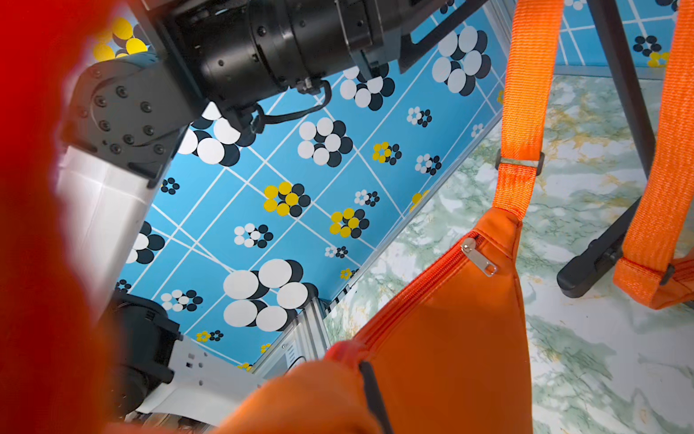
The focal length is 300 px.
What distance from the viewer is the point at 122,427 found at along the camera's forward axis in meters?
0.062

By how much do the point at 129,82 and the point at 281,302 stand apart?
64.3 cm

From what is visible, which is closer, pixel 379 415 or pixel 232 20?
pixel 379 415

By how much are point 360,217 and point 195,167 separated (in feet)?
1.236

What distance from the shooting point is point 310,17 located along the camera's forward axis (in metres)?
0.172

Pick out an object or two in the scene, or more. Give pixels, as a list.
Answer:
- bag (452, 320)

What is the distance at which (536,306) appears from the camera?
41.8cm

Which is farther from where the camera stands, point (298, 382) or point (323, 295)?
point (323, 295)

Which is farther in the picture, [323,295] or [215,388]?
[323,295]

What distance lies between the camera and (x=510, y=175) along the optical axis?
20.8cm

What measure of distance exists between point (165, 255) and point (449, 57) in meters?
0.718

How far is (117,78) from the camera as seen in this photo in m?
0.171

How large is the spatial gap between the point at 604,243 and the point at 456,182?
0.900ft

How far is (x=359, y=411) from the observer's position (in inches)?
2.83

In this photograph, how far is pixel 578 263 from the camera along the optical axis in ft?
1.299

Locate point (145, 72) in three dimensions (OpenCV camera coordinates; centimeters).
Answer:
(-12.0, -8.0, 17.1)

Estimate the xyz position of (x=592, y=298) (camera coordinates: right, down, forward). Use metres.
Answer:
(0.303, 0.094, 0.384)

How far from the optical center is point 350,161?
2.183ft
